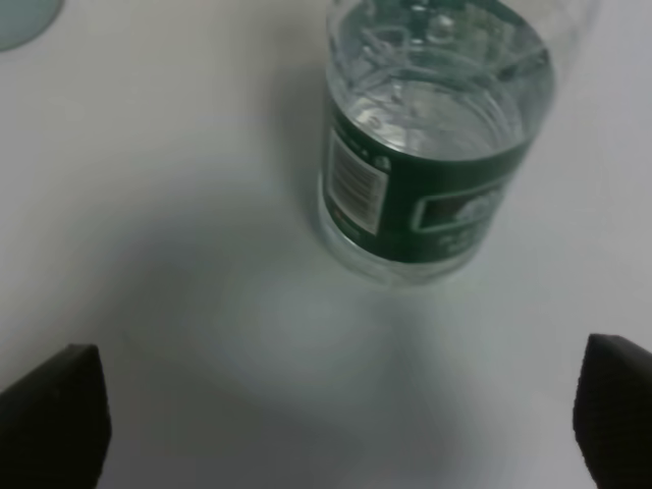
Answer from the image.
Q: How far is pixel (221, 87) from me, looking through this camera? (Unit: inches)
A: 10.1 inches
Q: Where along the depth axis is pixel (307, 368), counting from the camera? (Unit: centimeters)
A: 19.4 centimeters
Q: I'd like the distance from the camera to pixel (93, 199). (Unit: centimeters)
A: 22.3 centimeters
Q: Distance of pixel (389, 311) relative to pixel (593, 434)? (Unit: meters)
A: 0.102 meters
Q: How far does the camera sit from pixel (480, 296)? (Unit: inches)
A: 8.3 inches
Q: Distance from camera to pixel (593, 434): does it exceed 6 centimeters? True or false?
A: True
